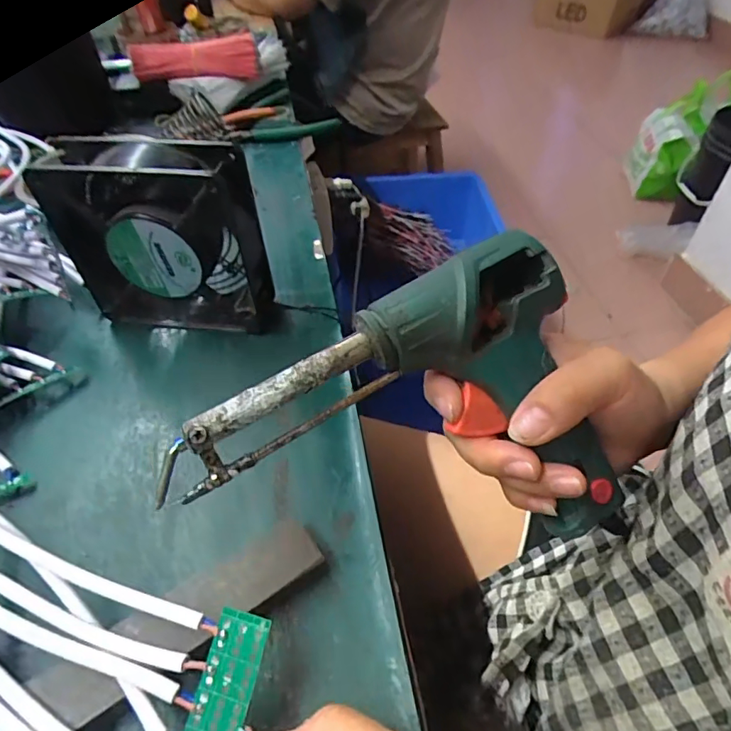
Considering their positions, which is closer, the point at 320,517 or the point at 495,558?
the point at 320,517

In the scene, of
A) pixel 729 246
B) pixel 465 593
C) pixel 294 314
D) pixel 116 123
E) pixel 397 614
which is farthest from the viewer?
pixel 729 246

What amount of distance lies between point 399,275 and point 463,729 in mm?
938

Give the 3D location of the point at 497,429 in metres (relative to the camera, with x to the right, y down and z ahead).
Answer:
(0.059, 0.029, 0.225)

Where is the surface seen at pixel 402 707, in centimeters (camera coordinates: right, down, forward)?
(1.5, 14.0, 20.5)

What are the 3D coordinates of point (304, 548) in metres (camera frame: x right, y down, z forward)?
(-0.029, 0.088, 0.239)

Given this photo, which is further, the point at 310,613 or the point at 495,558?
the point at 495,558

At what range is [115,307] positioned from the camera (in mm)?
359

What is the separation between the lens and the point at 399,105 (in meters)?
1.275

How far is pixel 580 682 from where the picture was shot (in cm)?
24.5

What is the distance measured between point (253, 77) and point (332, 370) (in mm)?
591

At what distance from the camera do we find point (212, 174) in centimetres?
26.7

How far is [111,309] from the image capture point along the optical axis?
1.183ft

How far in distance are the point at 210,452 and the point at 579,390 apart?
0.151 metres

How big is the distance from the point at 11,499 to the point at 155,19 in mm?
751

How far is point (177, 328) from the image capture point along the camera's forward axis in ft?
1.186

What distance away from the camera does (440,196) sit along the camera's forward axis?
1.241 m

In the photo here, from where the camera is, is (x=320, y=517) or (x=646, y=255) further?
(x=646, y=255)

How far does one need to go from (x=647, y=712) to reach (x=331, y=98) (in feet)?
3.862

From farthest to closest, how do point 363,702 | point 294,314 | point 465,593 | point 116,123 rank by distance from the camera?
point 116,123, point 465,593, point 294,314, point 363,702

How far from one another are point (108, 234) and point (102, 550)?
185 mm

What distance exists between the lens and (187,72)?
63.4 cm

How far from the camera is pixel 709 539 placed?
0.194 m
